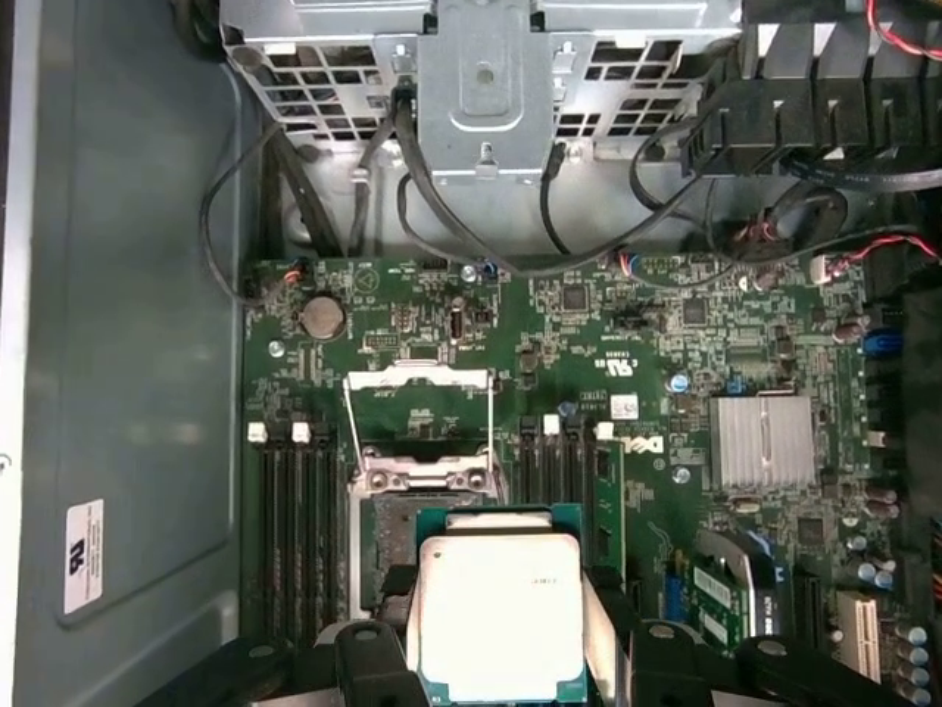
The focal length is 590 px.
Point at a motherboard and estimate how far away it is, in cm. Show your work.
Pixel: (695, 413)
Edges: (246, 435), (892, 478)
Size in the image = √((892 − 246)² + (478 − 435)²) = 647 px
Actual size ≈ 30.3 cm
Depth = focal length × actual size ÷ size in the image = 590 × 30.3 ÷ 647 = 27.6 cm
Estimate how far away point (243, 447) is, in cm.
28.1
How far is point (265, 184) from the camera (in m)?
0.305
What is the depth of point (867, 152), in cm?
21.5
